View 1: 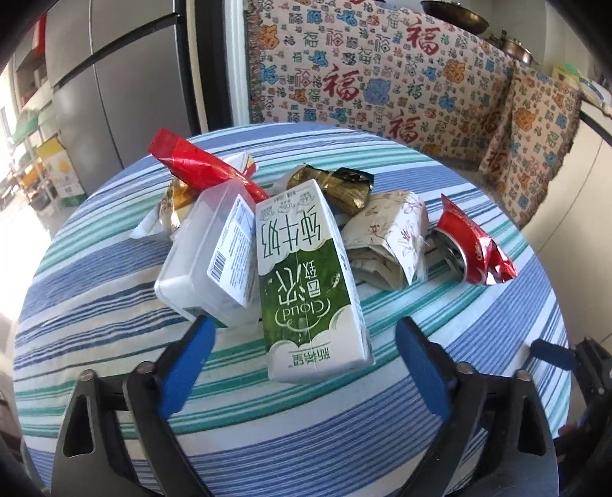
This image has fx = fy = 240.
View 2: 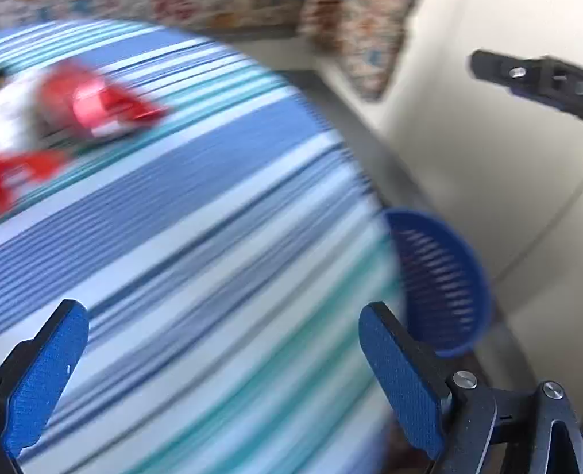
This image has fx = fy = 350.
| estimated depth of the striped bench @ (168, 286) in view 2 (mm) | 193 |
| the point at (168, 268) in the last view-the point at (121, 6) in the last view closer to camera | point at (168, 268) in the last view |
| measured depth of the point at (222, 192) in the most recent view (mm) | 244 |
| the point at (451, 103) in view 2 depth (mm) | 687 |
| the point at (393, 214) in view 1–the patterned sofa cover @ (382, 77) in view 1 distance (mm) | 697 |
